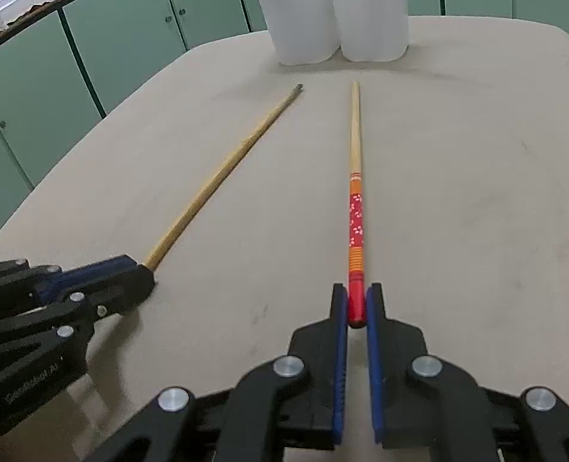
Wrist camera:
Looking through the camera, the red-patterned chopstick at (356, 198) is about 18.1cm away.
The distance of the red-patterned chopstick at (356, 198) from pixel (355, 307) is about 7.0cm.
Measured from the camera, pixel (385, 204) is 18.5cm away.
